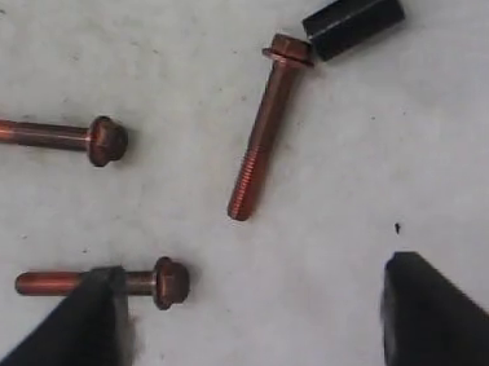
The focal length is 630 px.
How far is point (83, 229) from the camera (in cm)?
26.4
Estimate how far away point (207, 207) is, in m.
0.255
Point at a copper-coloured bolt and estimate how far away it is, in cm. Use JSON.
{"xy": [164, 283], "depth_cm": 24.5}
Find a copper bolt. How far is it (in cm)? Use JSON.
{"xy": [289, 53], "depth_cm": 23.1}
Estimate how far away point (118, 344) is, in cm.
10.6
